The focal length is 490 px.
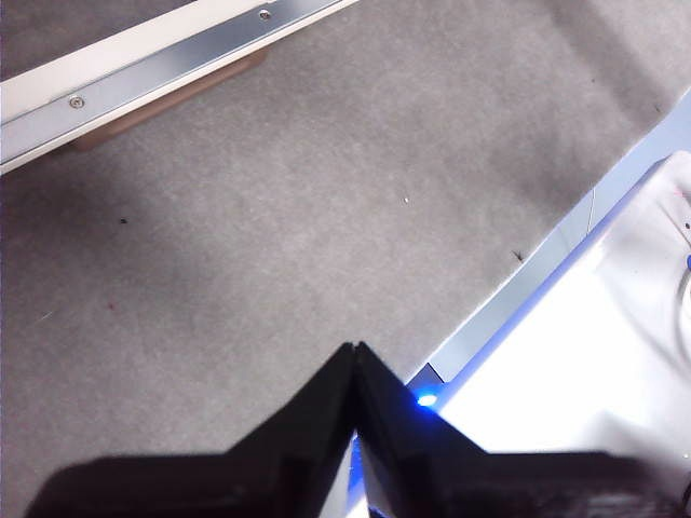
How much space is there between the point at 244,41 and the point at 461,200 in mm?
185

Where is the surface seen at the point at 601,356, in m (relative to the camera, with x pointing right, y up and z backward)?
(0.192, -0.075, -0.381)

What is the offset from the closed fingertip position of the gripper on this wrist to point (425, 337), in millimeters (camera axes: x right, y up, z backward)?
(47, -22, -205)

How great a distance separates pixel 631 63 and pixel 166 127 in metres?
0.434

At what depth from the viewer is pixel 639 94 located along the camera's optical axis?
18.47 inches

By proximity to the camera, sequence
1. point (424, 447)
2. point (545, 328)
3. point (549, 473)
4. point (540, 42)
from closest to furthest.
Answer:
point (549, 473) < point (424, 447) < point (545, 328) < point (540, 42)

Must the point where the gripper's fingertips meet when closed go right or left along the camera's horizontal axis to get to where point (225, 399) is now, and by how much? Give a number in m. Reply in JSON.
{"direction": "left", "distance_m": 0.073}

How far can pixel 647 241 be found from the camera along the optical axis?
1.405ft

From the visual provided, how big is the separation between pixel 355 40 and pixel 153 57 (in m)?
0.149

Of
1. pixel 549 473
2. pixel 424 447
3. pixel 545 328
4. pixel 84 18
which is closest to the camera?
pixel 549 473

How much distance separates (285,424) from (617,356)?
0.372m

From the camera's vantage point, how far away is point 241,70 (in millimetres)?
330

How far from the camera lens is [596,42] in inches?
18.32

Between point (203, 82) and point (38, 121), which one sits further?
point (203, 82)

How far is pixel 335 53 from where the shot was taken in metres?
0.360

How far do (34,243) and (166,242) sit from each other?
0.217 ft

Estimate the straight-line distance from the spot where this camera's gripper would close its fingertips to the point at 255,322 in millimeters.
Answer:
179

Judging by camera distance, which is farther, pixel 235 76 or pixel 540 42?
pixel 540 42

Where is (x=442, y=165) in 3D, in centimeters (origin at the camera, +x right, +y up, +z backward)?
(6.6, 7.1, -36.8)

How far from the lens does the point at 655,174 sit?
17.82 inches

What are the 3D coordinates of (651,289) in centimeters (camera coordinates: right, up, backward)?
(25.1, -2.5, -41.6)

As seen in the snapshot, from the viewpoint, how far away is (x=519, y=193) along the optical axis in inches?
15.24

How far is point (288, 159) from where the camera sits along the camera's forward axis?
0.326 metres

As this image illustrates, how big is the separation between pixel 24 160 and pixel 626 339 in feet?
1.397

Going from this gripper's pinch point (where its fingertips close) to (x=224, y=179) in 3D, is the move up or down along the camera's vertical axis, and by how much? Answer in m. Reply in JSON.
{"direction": "up", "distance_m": 0.080}

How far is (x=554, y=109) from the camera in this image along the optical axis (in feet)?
1.389

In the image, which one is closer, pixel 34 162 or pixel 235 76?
pixel 34 162
